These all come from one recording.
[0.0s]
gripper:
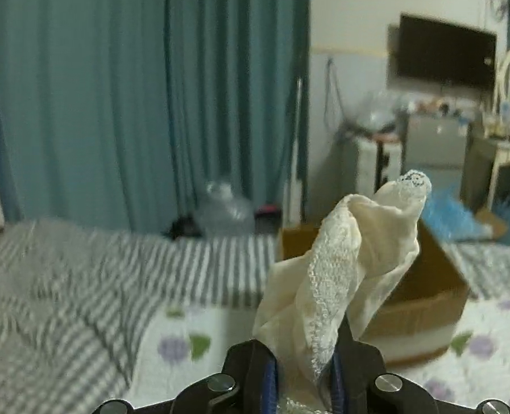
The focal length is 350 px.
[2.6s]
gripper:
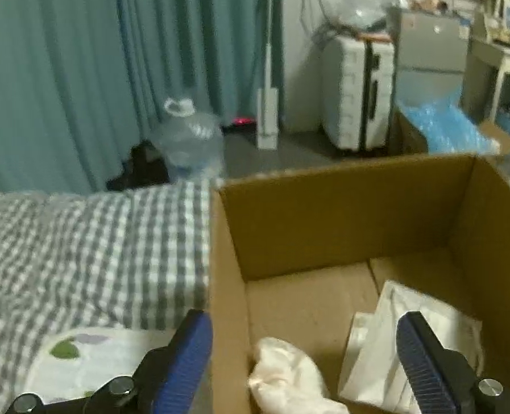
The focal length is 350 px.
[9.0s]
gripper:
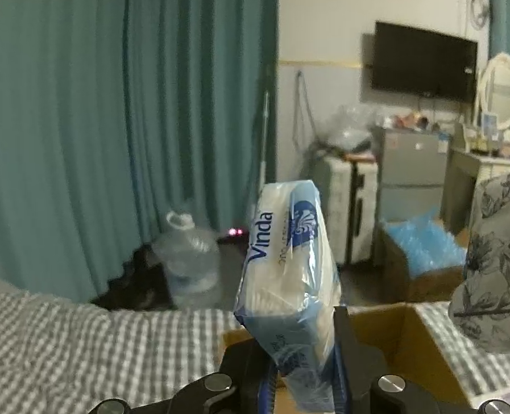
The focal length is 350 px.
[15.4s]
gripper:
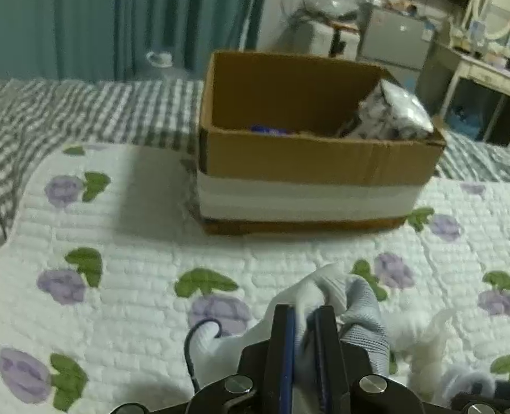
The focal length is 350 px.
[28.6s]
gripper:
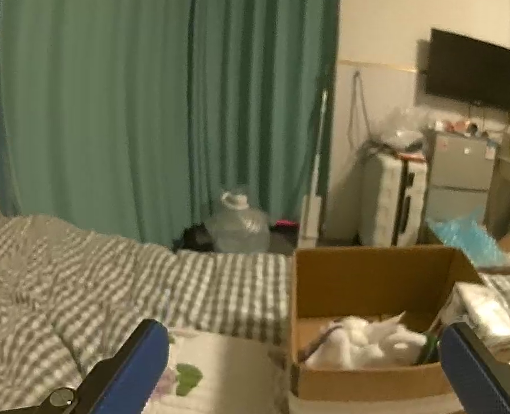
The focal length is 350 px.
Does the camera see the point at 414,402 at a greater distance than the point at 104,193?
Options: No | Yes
No
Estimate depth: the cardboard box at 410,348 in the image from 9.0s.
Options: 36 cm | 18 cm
36 cm
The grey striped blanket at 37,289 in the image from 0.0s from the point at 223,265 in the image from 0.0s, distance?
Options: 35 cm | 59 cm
35 cm
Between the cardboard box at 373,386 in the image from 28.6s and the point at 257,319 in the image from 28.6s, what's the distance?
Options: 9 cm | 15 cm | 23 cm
23 cm
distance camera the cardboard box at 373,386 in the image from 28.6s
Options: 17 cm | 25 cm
25 cm
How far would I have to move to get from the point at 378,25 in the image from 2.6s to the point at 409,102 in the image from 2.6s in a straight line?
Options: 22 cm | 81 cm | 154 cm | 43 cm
43 cm
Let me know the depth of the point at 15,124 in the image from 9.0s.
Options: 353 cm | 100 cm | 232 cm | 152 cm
100 cm
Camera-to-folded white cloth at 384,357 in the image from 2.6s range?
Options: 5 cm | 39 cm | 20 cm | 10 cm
20 cm
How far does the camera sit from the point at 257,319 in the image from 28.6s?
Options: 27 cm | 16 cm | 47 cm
47 cm
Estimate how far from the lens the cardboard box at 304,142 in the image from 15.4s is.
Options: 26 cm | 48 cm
26 cm
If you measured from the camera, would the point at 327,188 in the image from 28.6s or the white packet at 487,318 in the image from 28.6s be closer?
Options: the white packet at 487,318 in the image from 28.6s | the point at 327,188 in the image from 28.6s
the white packet at 487,318 in the image from 28.6s
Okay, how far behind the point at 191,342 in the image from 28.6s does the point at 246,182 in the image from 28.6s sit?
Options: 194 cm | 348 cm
194 cm
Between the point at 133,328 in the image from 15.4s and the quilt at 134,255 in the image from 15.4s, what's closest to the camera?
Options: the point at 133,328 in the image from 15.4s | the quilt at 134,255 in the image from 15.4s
the point at 133,328 in the image from 15.4s
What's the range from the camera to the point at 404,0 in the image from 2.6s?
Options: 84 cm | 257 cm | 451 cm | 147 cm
147 cm
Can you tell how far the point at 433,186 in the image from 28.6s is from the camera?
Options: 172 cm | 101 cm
172 cm
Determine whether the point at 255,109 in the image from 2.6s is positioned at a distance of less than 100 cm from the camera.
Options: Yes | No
No
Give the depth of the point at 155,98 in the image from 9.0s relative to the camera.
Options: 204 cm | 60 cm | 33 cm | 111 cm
204 cm
